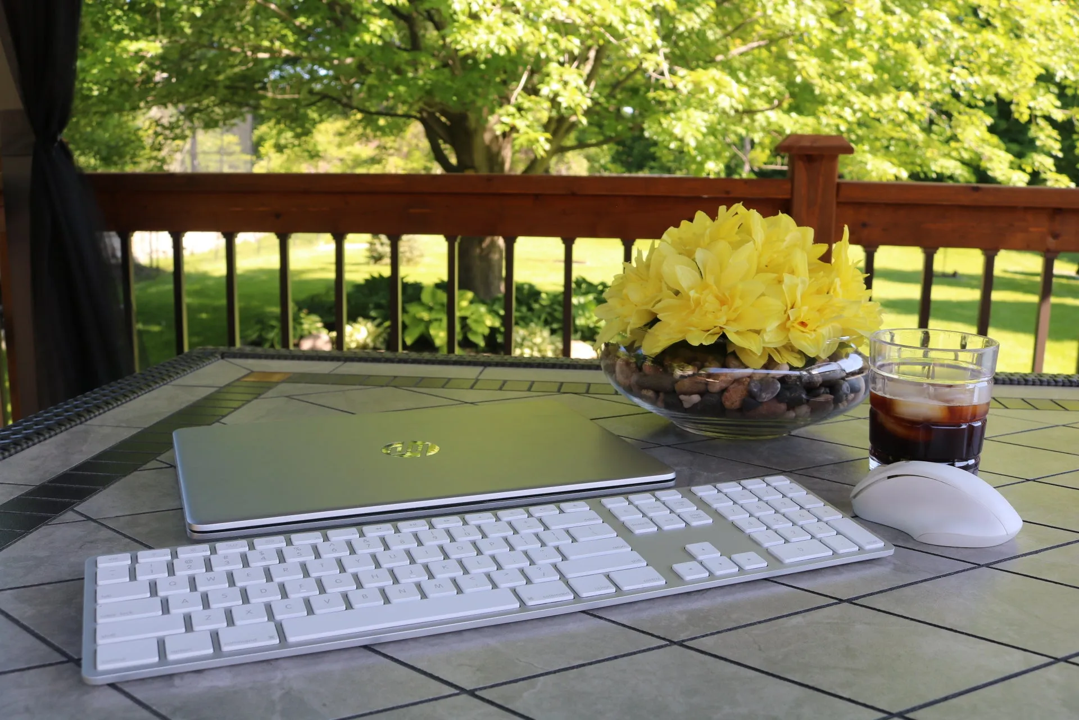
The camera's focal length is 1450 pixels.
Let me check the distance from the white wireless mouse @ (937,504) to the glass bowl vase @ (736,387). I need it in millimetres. 180 mm
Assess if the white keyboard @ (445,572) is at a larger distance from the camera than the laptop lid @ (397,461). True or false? False
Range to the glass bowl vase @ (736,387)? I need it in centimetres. 96.8 cm
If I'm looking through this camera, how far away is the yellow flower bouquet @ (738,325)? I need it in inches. 37.2 in
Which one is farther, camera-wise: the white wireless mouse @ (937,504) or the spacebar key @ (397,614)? The white wireless mouse
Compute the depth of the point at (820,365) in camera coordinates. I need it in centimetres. 97.4 cm
